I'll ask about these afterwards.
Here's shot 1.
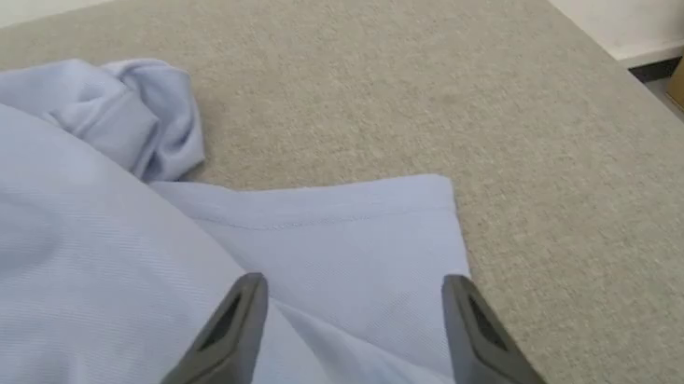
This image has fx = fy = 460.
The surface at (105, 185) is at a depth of eighteen centimetres.
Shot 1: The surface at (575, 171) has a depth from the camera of twenty-four centimetres.
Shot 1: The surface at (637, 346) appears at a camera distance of eighteen centimetres.
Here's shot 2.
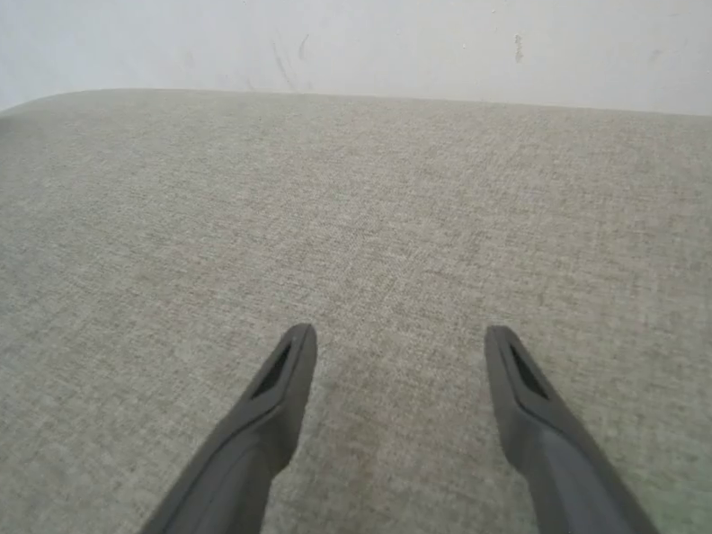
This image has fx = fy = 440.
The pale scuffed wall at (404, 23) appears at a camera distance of forty centimetres.
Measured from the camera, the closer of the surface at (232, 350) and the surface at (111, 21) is the surface at (232, 350).
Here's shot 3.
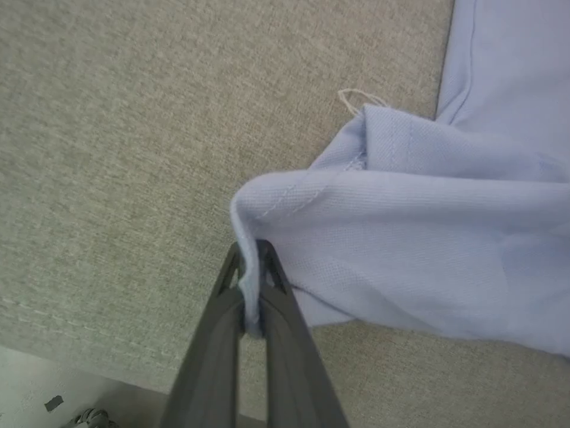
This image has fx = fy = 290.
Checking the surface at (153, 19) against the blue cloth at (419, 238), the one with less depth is the surface at (153, 19).
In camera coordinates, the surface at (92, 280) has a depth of ten centimetres.
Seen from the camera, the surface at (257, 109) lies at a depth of twelve centimetres.
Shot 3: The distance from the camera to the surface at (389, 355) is fifteen centimetres.
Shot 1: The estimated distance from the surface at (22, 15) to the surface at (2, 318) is forty-six centimetres.
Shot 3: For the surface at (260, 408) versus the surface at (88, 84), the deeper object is the surface at (260, 408).
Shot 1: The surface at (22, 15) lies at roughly fifty centimetres from the camera.
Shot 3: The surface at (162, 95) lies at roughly eleven centimetres from the camera.
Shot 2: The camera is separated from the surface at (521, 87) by thirty-eight centimetres.
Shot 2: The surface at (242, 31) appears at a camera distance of fifty-one centimetres.
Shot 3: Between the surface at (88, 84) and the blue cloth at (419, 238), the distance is fifteen centimetres.
